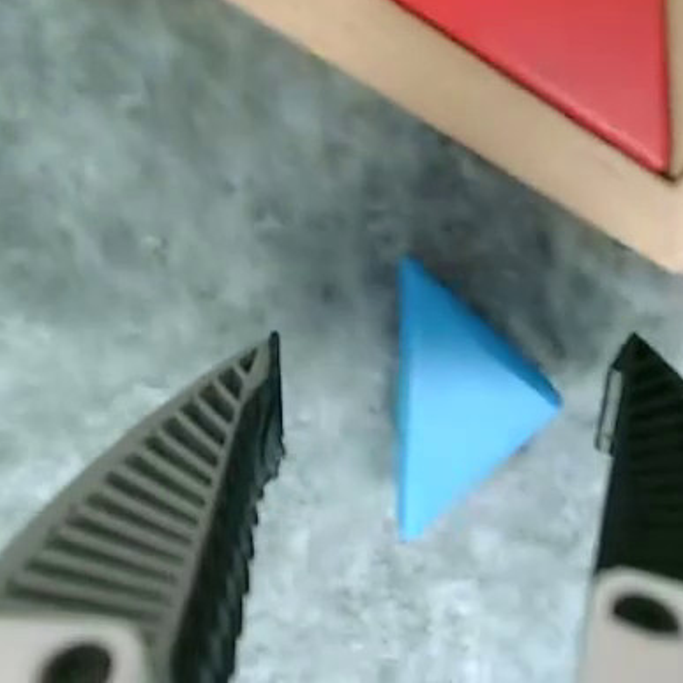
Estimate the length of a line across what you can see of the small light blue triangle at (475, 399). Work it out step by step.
Physical size ≈ 2.5 cm
Opposite edges: (394, 399), (560, 399)
Apparent size = 560 - 394 = 166 px
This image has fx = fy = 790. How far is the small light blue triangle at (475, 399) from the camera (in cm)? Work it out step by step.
Depth = focal length · physical size / apparent size = 790 · 2.5 / 166 = 11.9 cm
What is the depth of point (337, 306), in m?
0.117
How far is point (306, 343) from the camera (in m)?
0.119
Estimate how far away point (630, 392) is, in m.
0.107
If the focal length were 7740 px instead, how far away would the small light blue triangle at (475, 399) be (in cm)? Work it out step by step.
Depth = focal length · physical size / apparent size = 7740 · 2.5 / 166 = 116.6 cm
